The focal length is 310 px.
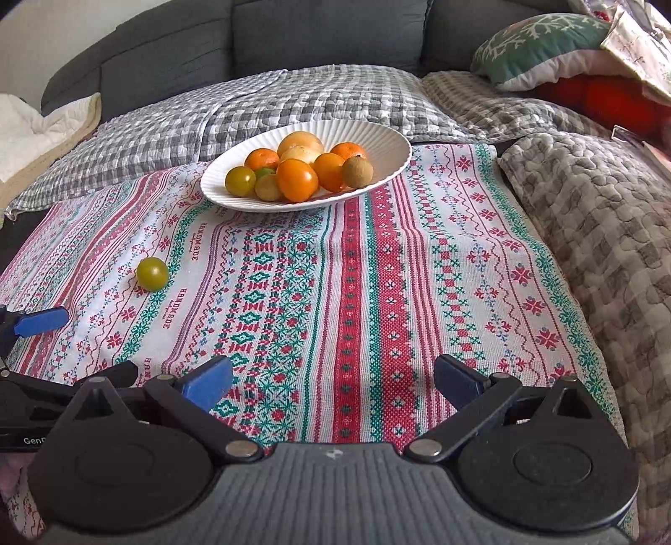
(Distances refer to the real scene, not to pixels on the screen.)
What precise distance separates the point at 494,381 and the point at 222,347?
0.523ft

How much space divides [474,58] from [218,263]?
71.0cm

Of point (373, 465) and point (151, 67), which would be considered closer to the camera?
point (373, 465)

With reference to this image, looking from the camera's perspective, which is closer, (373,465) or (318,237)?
(373,465)

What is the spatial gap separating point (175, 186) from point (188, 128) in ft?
0.37

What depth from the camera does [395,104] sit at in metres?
0.36

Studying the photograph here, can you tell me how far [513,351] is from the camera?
0.15 metres

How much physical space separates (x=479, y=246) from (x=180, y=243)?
25.5cm

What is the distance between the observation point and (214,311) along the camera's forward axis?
0.21 m

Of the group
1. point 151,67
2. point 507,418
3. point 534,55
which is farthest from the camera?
point 151,67

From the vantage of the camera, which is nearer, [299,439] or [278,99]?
[299,439]

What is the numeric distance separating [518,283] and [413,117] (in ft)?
0.83

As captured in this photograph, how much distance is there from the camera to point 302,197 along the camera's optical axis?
0.24 m

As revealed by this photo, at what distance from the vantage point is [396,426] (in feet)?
0.47

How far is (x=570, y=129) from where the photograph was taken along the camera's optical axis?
293 mm

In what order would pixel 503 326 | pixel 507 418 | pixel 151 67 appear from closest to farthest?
pixel 507 418 → pixel 503 326 → pixel 151 67

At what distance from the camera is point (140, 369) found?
0.18 metres

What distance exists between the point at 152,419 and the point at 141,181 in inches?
16.92

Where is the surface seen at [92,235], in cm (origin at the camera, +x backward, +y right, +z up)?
(-31.1, -31.0, 6.3)

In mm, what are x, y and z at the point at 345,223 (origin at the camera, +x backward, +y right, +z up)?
(-265, 11, 52)

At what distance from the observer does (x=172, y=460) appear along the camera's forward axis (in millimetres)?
47

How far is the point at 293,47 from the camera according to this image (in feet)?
2.18

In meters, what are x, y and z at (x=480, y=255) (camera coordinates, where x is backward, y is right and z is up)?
(-0.207, 0.106, 0.021)
